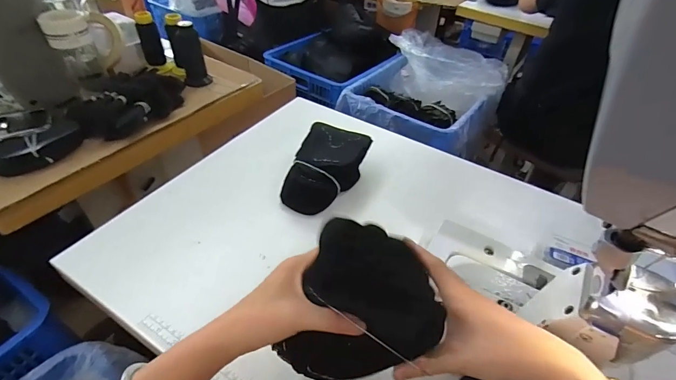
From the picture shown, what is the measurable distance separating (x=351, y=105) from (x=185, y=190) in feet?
2.452

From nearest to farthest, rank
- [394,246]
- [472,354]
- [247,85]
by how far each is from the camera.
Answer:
1. [472,354]
2. [394,246]
3. [247,85]

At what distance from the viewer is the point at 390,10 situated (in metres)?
1.515

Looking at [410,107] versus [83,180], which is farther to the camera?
[410,107]

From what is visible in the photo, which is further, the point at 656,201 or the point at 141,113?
the point at 141,113

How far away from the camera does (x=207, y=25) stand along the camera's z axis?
5.564ft

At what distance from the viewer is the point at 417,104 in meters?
1.205

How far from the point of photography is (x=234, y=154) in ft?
1.942

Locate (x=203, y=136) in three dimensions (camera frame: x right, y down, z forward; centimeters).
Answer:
(-32.9, -13.1, 85.8)

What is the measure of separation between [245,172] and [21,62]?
465 mm

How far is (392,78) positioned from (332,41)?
0.325 meters

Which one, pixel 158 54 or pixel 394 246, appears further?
pixel 158 54

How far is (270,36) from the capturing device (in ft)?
5.072

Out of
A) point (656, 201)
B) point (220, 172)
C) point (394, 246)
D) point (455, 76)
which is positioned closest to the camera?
point (656, 201)

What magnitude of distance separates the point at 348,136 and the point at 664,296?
0.436 metres

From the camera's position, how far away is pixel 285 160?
590 mm

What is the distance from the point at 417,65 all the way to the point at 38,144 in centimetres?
118.7

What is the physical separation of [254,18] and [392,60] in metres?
0.593

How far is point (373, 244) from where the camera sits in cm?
33.9

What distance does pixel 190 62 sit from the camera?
75.6 cm

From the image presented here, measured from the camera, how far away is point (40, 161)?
21.39 inches

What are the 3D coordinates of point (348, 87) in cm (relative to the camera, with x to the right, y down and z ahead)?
(3.7, -35.7, 122.6)

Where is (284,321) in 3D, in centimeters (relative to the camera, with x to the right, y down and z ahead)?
(-4.4, 10.9, 29.1)
